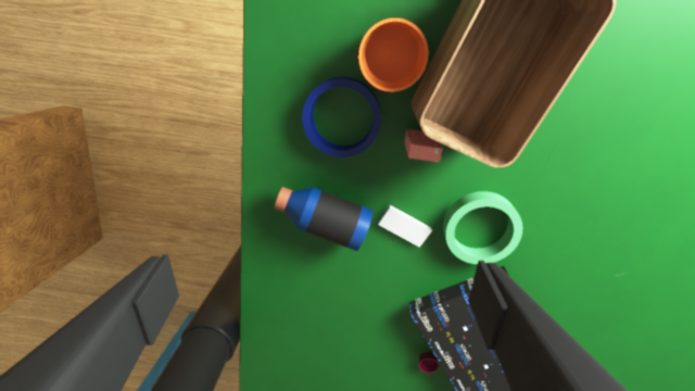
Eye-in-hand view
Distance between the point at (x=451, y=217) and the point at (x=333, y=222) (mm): 153 mm
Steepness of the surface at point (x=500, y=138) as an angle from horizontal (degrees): 90°
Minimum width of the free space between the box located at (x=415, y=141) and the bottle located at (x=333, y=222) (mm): 95 mm
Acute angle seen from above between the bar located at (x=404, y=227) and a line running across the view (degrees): 29°
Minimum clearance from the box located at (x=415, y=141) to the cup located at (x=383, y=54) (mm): 55 mm
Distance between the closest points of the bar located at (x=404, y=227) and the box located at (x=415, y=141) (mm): 91 mm
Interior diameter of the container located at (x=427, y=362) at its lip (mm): 28 mm
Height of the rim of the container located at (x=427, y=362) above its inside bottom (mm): 11 mm
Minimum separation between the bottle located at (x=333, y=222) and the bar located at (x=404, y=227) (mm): 18 mm
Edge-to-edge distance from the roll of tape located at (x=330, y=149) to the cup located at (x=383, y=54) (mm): 11 mm
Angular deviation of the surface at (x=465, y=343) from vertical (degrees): 90°
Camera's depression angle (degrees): 67°
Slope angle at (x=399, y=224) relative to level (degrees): 0°
